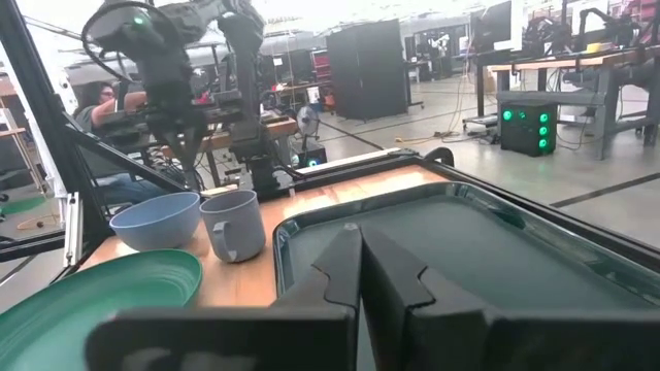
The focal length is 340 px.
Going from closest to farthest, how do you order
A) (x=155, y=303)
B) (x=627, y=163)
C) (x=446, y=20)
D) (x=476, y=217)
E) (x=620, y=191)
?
(x=155, y=303), (x=476, y=217), (x=620, y=191), (x=627, y=163), (x=446, y=20)

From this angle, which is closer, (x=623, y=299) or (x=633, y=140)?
(x=623, y=299)

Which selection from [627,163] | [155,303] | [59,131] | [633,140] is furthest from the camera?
[633,140]

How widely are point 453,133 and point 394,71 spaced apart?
1.428 metres

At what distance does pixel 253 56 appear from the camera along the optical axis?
2.323 feet

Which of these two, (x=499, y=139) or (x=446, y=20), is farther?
(x=446, y=20)

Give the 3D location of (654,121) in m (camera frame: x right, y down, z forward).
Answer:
(2.949, -0.574, 2.975)

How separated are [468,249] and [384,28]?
4851mm

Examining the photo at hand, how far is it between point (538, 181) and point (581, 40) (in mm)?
1288

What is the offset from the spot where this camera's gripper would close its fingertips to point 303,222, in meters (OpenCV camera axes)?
(-0.056, 0.048, 0.478)

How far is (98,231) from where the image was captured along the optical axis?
2.199 feet

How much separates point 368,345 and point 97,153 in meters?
0.639

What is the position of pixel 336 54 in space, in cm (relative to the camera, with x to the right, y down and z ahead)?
(10.8, -198.5, 503.6)

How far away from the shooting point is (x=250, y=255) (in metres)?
0.504

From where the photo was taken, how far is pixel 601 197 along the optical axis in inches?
87.58

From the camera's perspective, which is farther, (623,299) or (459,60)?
(459,60)

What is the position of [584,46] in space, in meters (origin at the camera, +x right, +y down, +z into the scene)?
(2.165, -1.170, 2.782)

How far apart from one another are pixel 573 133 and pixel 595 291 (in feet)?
14.003

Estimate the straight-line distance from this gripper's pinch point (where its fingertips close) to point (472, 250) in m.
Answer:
0.379

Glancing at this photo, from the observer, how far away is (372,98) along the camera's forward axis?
16.532 ft

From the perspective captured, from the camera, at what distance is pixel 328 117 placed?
5.584m

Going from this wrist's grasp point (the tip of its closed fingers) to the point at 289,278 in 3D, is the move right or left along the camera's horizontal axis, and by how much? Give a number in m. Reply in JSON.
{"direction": "left", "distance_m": 0.063}

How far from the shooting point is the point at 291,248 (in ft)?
1.715

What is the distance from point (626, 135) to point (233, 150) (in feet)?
13.785

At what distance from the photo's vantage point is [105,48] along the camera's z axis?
1.433ft

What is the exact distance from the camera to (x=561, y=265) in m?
0.378

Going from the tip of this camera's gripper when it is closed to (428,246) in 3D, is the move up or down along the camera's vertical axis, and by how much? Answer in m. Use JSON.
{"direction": "down", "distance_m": 0.069}
